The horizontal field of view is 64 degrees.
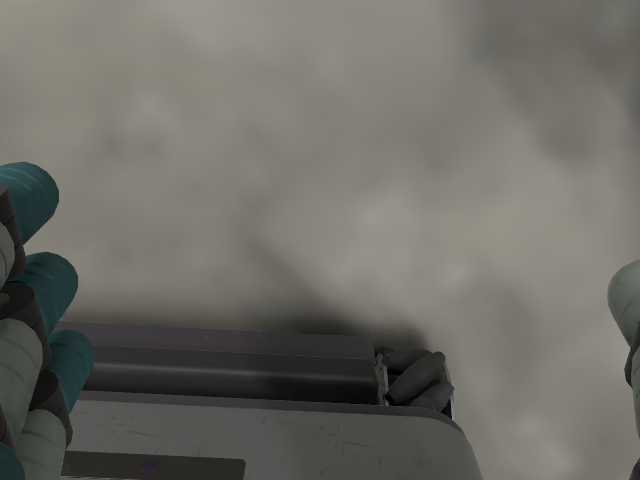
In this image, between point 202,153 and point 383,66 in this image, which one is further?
point 202,153

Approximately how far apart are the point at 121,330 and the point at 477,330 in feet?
1.307

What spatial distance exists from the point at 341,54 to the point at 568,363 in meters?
0.445

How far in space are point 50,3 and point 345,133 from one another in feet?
0.970

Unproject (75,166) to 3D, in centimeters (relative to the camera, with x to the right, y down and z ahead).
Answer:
(-25.1, -7.5, 52.4)

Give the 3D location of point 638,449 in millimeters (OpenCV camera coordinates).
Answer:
(412, 271, 661)

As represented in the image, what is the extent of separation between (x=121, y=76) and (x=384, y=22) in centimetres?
25.4

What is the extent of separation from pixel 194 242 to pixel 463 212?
29.0 cm

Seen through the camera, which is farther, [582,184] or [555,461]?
[555,461]

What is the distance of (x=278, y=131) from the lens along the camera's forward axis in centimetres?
50.9

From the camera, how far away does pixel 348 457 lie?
0.393m

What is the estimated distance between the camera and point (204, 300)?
58.3 cm

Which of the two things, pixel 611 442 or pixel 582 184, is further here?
pixel 611 442

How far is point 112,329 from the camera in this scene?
54.7 centimetres

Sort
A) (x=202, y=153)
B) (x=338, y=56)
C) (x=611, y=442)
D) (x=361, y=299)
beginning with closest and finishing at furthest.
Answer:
(x=338, y=56)
(x=202, y=153)
(x=361, y=299)
(x=611, y=442)

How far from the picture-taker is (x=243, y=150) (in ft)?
1.694

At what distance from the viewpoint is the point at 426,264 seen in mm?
563

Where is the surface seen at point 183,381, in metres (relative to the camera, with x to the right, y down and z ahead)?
(-0.130, 0.134, 0.485)

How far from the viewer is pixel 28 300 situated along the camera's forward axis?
0.167 m

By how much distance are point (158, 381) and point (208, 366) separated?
5.0cm

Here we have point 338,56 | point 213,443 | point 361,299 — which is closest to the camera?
point 213,443

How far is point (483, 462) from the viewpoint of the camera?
26.47 inches

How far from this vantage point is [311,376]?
1.587 feet
